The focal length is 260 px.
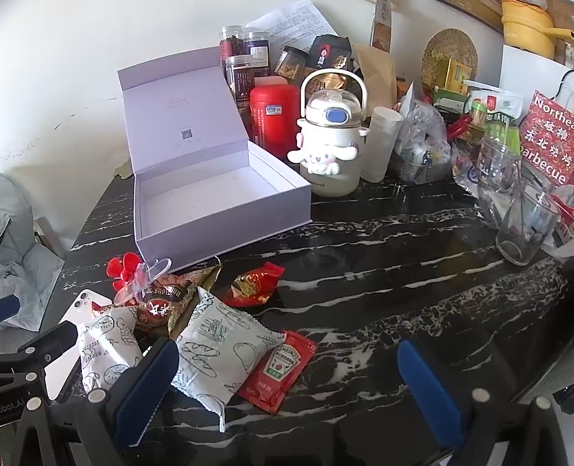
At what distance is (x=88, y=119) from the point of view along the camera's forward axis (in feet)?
1.778

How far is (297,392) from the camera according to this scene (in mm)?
185

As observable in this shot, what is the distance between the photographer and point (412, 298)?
25.7 cm

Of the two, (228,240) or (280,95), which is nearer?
(228,240)

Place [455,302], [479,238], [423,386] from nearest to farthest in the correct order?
[423,386] < [455,302] < [479,238]

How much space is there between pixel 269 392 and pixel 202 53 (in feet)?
1.992

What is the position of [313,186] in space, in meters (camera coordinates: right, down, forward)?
(0.041, -0.071, 0.398)

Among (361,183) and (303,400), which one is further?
(361,183)

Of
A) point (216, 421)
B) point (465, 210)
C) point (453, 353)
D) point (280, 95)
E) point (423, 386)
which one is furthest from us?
point (280, 95)

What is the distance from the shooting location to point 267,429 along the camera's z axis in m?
0.160

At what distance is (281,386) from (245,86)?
538 millimetres

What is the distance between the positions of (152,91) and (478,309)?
66.9 centimetres

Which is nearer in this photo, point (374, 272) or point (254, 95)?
point (374, 272)

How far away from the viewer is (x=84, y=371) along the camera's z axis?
0.150 meters

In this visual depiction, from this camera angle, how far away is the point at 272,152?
20.82 inches

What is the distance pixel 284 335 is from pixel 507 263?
34.8 cm

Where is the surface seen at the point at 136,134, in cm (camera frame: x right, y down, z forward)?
(-28.3, -19.4, 41.5)

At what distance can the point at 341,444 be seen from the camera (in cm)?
14.7

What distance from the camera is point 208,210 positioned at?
390 mm

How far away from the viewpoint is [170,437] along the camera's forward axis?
0.486ft

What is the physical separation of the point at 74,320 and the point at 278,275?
253mm

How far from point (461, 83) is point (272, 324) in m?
0.789

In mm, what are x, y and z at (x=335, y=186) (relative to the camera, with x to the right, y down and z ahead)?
(73, -70, 388)
